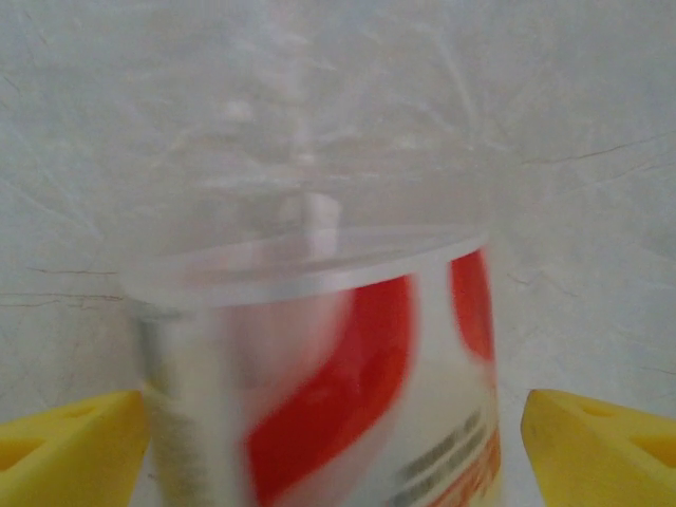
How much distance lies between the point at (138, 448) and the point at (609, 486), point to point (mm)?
roughly 90 mm
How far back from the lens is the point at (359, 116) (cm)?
The camera is 11.5 cm from the point at (359, 116).
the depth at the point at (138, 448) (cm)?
The point at (138, 448) sits about 8.9 cm away.
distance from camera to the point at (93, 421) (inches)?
It's roughly 2.9 in from the lens.
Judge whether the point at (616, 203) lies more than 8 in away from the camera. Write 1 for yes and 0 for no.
0
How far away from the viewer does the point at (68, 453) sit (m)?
It's roughly 0.066 m from the lens.
